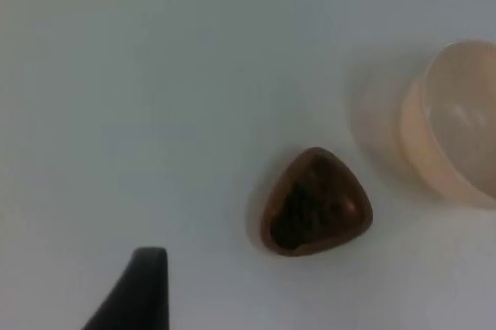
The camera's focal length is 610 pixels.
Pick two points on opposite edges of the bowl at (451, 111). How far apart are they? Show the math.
True size ≈ 12.6 cm
Opposite edges: (450, 45), (450, 198)
Size in pixels = 198 - 45 = 153 px
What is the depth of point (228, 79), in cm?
51.3
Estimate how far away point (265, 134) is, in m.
0.502
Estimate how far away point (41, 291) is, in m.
0.402
